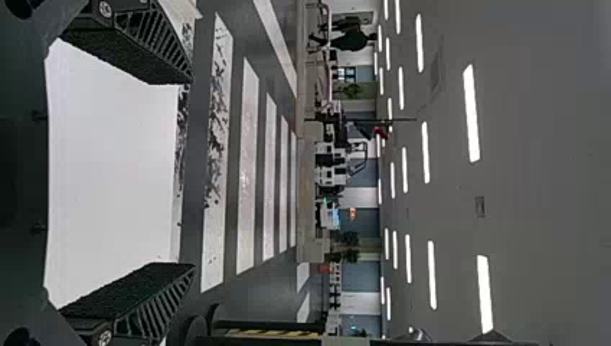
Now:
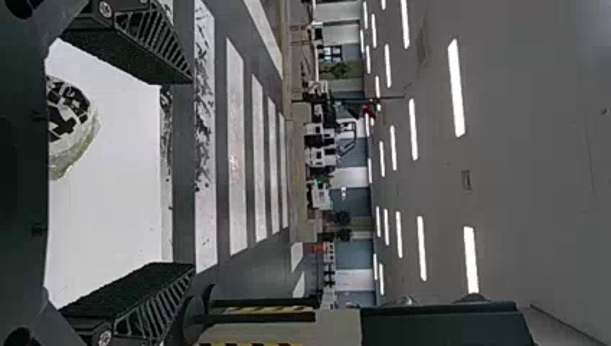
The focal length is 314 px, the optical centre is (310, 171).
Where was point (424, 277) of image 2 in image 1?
[434, 305]
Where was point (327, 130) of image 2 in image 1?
[338, 149]
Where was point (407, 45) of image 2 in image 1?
[421, 69]
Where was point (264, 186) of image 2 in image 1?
[273, 204]
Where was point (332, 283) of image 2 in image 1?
[337, 305]
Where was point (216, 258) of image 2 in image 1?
[222, 277]
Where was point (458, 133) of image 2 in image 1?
[473, 158]
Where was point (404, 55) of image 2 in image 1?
[417, 79]
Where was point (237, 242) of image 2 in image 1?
[243, 260]
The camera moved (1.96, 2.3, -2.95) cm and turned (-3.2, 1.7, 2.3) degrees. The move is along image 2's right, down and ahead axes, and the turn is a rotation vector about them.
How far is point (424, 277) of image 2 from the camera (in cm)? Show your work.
Same point in image 1: (434, 305)
Lens distortion: small
Without the rotation = (434, 305) rotated by (3.2, -1.7, -2.3) degrees = (426, 279)
Parallax in x = 426 - 424 = 2 px, too small to triangulate
Estimated depth ~ 604.0 cm
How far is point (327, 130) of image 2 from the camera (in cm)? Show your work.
Same point in image 1: (338, 149)
Lens distortion: small
Without the rotation = (338, 149) rotated by (3.2, -1.7, -2.3) degrees = (328, 130)
Parallax in x = 328 - 327 = 1 px, too small to triangulate
Estimated depth ~ 1014.9 cm
